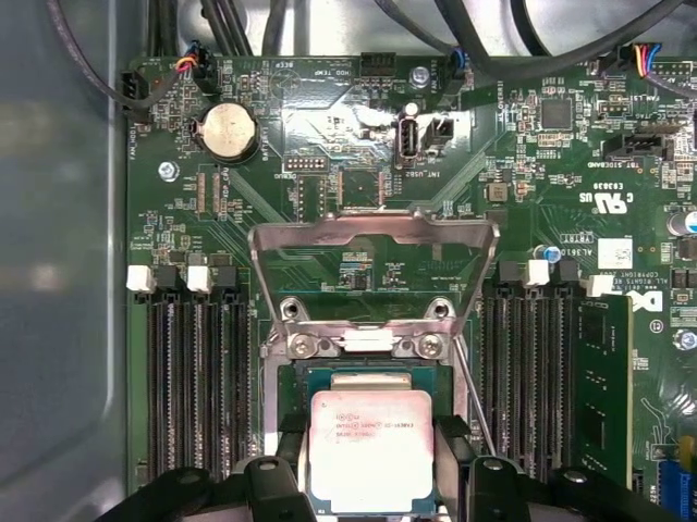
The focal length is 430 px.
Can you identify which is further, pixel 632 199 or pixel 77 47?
pixel 632 199

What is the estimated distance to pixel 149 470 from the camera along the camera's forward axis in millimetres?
162

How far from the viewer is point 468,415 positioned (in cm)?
16.3

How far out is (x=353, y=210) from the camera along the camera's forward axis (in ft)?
0.538

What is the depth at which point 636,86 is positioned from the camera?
6.45 inches

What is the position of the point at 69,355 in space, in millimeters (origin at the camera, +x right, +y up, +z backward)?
(-88, -28, -135)

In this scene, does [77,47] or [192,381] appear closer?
[77,47]

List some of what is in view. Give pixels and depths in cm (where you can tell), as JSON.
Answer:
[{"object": "open socket", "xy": [304, 346], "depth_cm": 15.9}, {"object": "raised load plate", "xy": [371, 225]}, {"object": "cpu", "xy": [369, 442], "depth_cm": 14.7}, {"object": "motherboard", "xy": [327, 131], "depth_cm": 16.4}]

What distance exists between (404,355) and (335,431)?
0.121 feet

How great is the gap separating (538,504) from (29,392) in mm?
134

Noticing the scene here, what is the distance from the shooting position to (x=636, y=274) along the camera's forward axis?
16.4 cm

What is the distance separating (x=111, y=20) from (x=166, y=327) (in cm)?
11.5

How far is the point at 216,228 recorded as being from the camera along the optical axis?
0.539ft

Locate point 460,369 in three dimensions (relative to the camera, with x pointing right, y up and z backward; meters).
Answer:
(0.042, -0.039, -0.162)

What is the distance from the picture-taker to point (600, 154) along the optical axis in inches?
6.45

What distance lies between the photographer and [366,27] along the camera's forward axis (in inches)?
6.99

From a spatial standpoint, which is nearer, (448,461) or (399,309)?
(448,461)

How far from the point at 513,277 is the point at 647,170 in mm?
74
